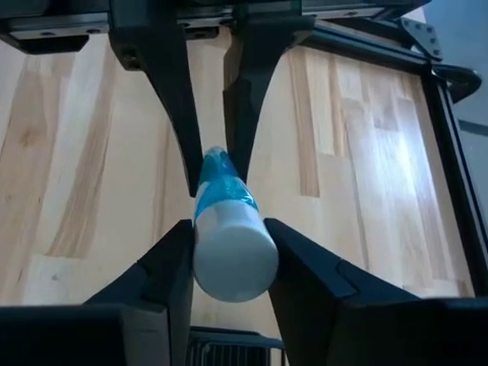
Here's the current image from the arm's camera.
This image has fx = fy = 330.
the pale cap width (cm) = 2.1
